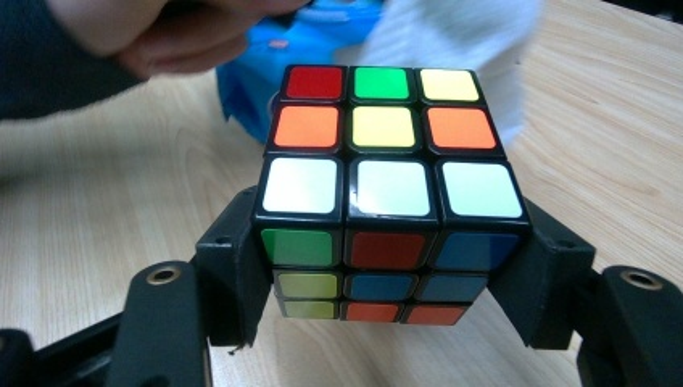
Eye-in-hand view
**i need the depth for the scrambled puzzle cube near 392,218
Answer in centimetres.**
~7 cm

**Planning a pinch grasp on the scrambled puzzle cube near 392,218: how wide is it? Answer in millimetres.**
~55 mm

